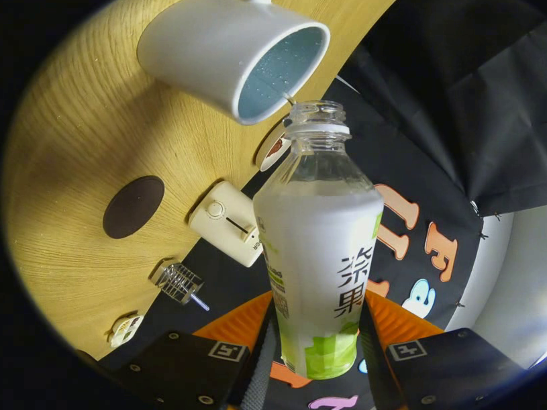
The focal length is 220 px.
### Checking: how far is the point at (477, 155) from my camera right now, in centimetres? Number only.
68.3

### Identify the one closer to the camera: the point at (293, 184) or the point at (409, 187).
point at (293, 184)

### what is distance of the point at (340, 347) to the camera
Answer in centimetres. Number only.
10.0

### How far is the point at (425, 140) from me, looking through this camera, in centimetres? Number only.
82.5

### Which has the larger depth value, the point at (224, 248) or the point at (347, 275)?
point at (224, 248)

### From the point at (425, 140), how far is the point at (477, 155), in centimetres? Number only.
29.0

